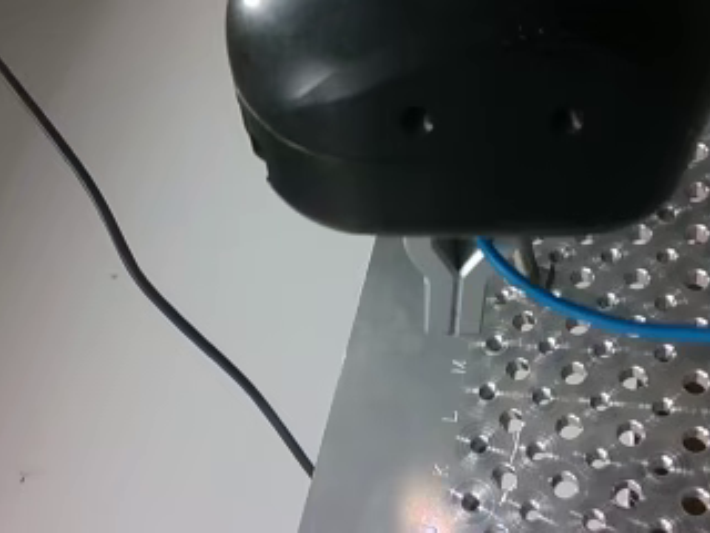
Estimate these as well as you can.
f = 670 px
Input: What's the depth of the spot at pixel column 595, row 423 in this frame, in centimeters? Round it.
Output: The camera is 23cm from the spot at pixel column 595, row 423.
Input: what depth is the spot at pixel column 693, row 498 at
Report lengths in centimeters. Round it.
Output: It's about 20cm away.
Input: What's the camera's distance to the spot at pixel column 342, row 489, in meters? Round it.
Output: Looks like 0.25m.
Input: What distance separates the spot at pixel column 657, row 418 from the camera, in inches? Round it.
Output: Roughly 9in.
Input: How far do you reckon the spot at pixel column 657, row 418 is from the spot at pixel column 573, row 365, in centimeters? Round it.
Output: Around 3cm.
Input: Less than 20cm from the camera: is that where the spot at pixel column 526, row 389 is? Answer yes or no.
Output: no
